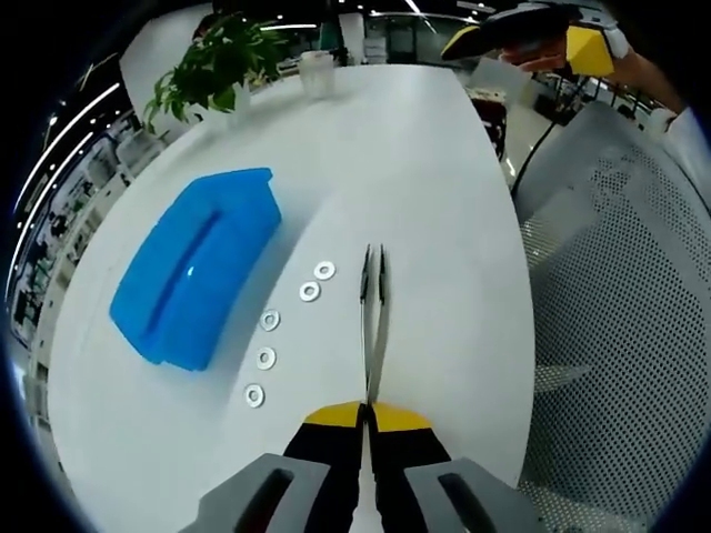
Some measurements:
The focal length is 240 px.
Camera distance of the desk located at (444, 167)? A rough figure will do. 9 inches.
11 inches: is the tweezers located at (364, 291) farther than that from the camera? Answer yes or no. No.
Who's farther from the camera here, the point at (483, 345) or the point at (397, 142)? The point at (397, 142).
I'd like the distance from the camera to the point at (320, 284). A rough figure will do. 7 inches.
